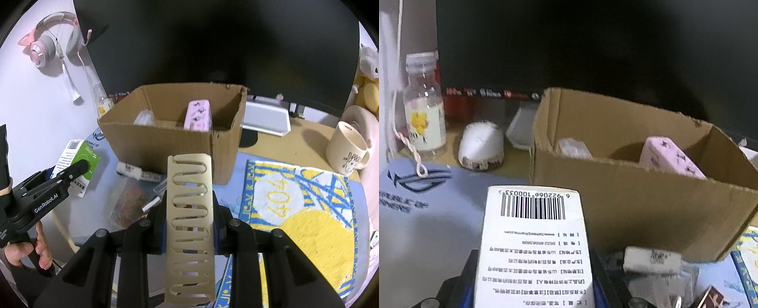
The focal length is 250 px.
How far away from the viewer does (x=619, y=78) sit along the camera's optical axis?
291 millimetres

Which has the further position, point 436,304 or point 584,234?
point 584,234

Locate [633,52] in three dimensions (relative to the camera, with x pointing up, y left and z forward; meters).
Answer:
(0.119, -0.077, 0.272)

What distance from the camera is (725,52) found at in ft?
0.854

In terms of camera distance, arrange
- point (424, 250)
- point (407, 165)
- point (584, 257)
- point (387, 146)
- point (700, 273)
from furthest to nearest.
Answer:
point (387, 146), point (407, 165), point (700, 273), point (424, 250), point (584, 257)

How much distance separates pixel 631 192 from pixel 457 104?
1.173ft

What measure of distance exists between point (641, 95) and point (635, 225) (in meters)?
0.172

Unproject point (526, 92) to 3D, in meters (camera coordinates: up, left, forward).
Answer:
(0.075, 0.049, 0.301)

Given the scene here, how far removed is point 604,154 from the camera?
1.108ft

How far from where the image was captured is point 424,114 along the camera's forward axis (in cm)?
28.5

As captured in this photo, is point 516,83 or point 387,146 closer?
point 516,83

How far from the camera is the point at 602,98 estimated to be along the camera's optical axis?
29.7 cm

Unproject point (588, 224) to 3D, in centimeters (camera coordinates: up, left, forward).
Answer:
(-5.5, -1.6, 19.6)

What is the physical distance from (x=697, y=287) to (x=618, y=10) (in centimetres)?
29.7

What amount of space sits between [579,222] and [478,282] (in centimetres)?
5.1

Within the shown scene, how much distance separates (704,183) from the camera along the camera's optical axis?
0.169m

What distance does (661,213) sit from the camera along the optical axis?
185 millimetres

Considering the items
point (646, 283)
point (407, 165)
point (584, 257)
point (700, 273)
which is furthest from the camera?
point (407, 165)

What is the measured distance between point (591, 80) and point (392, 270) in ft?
0.945

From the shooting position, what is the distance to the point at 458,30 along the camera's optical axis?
9.85 inches

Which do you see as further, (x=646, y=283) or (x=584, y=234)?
(x=646, y=283)

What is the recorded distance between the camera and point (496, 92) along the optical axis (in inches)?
11.76

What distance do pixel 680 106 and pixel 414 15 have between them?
45.1cm
